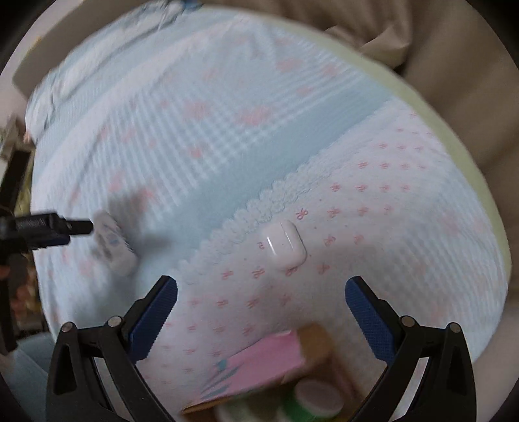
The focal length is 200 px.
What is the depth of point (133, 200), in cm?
26.3
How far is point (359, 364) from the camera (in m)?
0.186
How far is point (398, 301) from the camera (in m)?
0.197
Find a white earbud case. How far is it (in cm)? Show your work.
Position in the image: (283, 243)
Endpoints: (275, 222), (293, 268)
Size in pixels = √((293 − 275)² + (268 − 222)²) = 49 px
Actual size ≈ 5.9 cm
Distance = focal length × actual size ÷ size in pixels = 200 × 5.9 ÷ 49 = 24.1 cm
